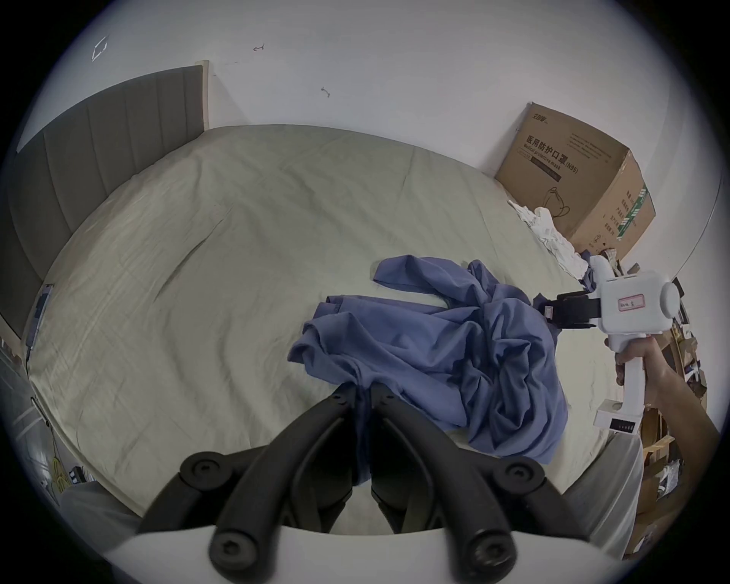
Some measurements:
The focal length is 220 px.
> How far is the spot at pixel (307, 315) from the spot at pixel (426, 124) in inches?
Approximately 40.1 inches.
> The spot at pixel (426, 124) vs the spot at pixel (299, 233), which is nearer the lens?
The spot at pixel (299, 233).
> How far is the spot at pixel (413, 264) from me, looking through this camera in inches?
Approximately 10.0 inches.
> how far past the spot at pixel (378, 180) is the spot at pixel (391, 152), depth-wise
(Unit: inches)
Approximately 7.5 inches.
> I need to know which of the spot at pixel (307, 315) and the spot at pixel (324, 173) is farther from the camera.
The spot at pixel (324, 173).
